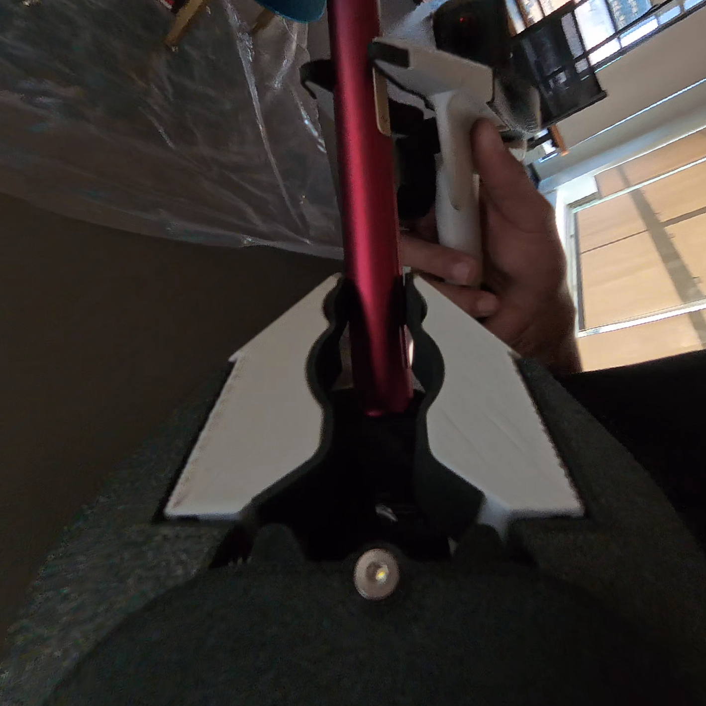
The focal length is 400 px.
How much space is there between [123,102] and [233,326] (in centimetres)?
9.4

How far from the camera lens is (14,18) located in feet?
0.420

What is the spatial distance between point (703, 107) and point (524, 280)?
647.9 centimetres

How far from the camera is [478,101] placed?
0.154 metres

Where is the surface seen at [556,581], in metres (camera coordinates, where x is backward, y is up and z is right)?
(-0.052, -0.029, 0.026)

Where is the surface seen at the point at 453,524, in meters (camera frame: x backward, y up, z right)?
(-0.076, -0.031, 0.019)

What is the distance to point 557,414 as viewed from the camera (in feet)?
0.257

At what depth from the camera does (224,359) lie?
6.33 inches

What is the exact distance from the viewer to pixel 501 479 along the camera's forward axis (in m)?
0.068

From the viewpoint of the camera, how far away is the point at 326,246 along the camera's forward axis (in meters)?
0.222

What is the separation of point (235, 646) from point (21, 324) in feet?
0.360

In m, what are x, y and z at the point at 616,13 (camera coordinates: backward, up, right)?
(-4.277, 4.167, 3.243)

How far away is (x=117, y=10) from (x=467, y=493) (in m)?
0.215

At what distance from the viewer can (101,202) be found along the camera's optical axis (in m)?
0.138

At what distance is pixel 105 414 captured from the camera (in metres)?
0.127

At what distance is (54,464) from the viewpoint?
116mm

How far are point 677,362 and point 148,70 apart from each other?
330 mm
